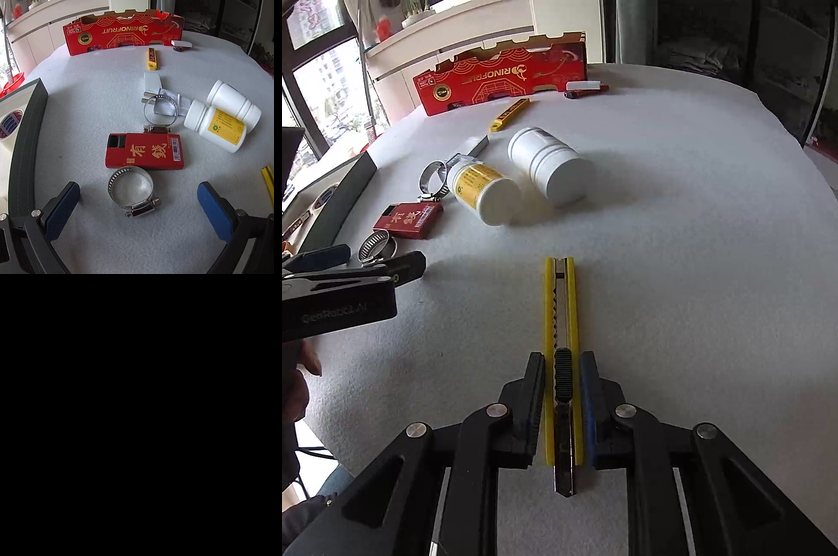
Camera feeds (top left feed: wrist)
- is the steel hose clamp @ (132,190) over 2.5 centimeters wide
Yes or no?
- Yes
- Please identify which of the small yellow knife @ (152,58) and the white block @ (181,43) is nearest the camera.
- The small yellow knife
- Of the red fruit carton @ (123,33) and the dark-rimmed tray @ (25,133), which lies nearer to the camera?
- The dark-rimmed tray
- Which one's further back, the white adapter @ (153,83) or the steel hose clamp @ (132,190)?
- The white adapter
